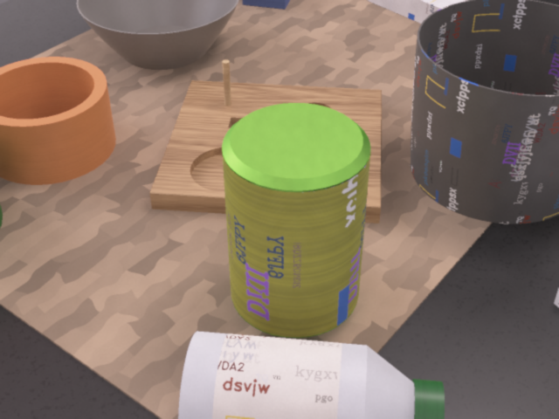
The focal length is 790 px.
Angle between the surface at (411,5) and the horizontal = 90 deg
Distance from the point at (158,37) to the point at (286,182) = 29.3 centimeters
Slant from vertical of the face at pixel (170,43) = 29 deg
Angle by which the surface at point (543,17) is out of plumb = 1 deg
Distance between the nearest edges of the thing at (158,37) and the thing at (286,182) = 21.4 centimeters
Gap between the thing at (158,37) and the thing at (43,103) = 4.8 centimeters
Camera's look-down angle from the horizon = 39 deg
